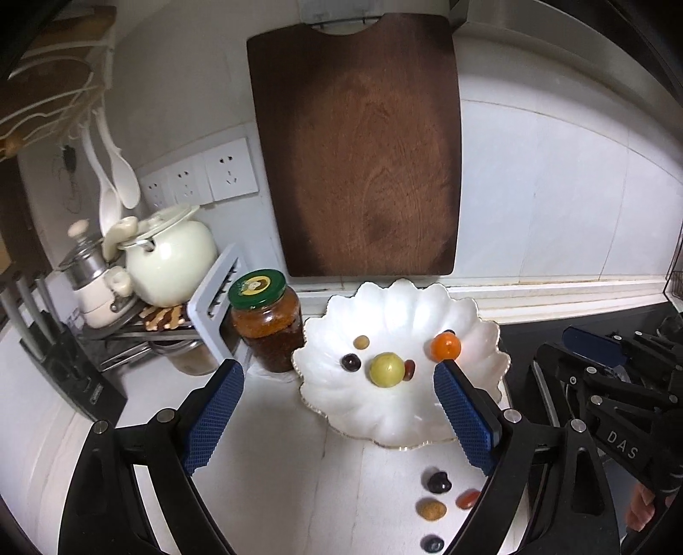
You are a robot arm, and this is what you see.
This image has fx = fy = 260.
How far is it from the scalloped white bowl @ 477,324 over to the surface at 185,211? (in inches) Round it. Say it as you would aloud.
Eighteen inches.
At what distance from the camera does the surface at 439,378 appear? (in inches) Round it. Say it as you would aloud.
Four inches.
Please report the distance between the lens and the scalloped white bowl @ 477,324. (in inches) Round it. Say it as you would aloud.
Fourteen inches.
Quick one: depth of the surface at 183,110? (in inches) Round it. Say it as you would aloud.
Twelve inches.
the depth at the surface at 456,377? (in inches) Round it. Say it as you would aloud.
Four inches.
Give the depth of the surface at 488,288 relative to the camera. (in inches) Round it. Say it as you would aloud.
Seventeen inches.
